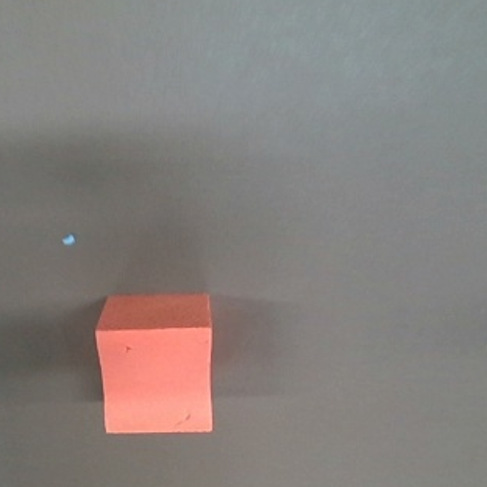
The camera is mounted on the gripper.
**Question:** Can I get the width of the orange block?
**Answer:** 6.2cm

